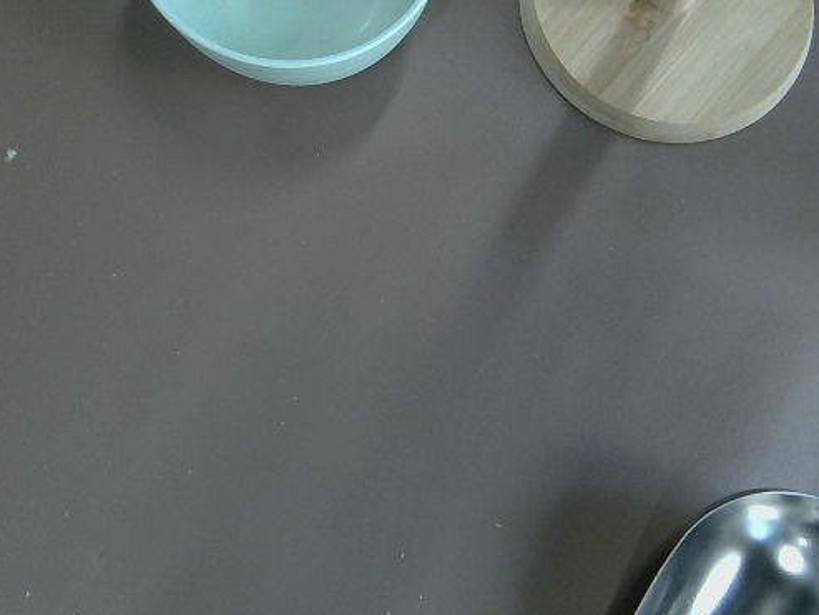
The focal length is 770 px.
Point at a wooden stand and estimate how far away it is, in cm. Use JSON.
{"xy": [668, 24], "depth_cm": 37.8}
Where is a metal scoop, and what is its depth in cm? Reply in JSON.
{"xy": [774, 614], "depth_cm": 32.1}
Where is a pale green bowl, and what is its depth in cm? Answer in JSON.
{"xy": [296, 0], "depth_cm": 37.2}
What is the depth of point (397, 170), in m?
0.365
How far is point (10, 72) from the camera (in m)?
0.362
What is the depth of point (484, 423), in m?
0.345
